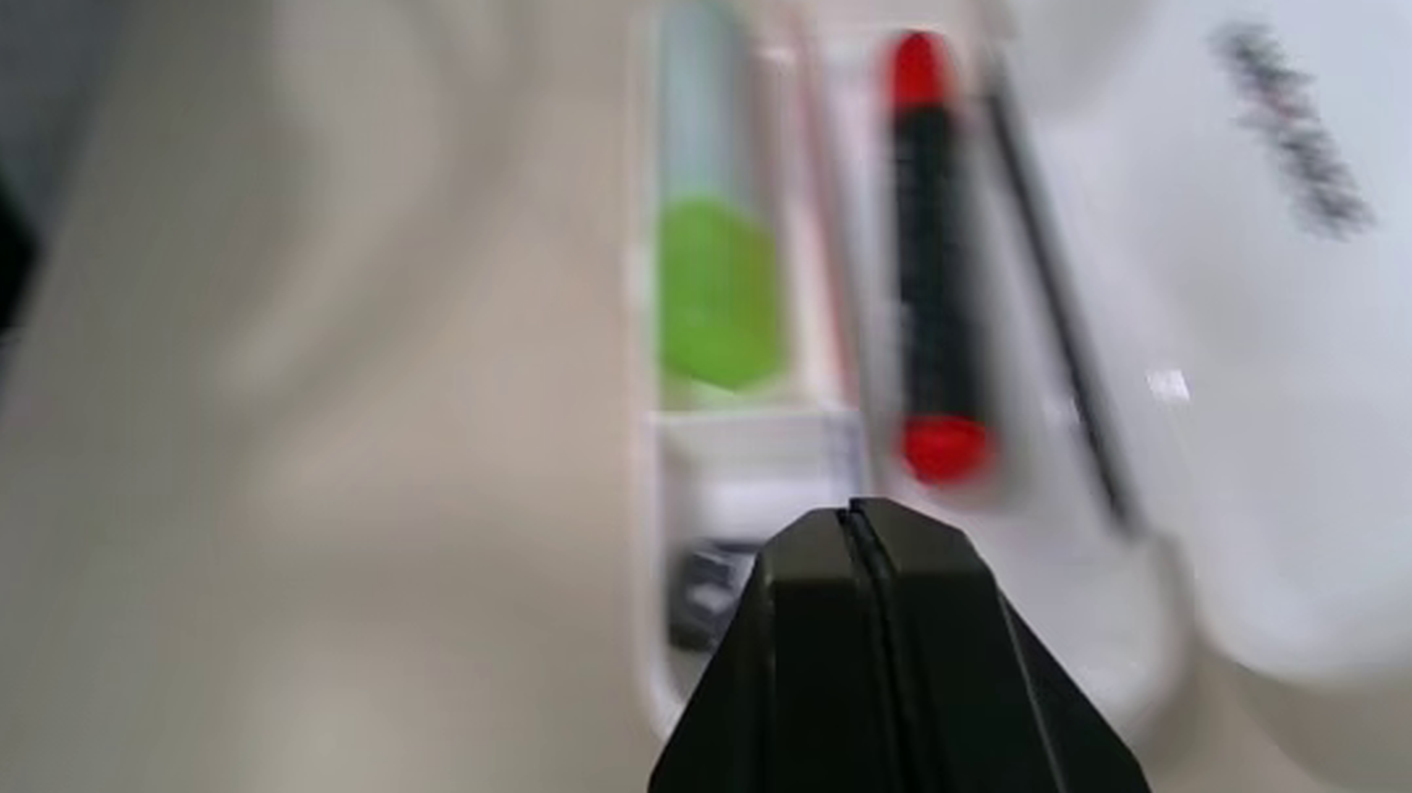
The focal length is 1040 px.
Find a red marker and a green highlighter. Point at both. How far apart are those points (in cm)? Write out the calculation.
Red marker: at (947, 438), depth ≈ 17.9 cm
Green highlighter: at (719, 268), depth ≈ 19.6 cm
Gap in the image plane ≈ 5.2 cm
Depth gap = 19.6 − 17.9 = 1.7 cm
Distance = √(gap in the image plane² + depth gap²) = √(5.2² + 1.7²) = 5.5 cm
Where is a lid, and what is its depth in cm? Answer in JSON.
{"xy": [1313, 53], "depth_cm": 16.1}
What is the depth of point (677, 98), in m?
0.217
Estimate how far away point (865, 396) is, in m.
0.197
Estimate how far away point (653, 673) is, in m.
0.172
